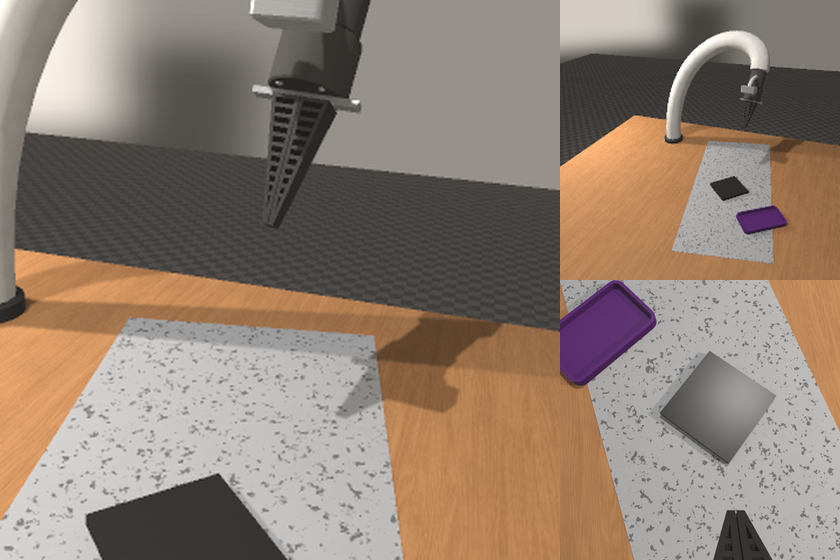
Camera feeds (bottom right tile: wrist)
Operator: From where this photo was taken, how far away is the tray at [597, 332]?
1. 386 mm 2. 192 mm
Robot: 1
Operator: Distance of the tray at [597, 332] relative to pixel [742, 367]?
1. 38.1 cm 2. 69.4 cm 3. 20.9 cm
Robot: 3
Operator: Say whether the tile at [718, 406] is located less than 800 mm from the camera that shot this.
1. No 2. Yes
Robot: 2
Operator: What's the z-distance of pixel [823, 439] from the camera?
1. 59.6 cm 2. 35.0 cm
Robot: 2
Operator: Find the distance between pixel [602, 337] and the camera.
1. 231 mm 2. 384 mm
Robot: 2
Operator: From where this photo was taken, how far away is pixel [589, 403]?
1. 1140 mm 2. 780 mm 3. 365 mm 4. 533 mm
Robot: 3
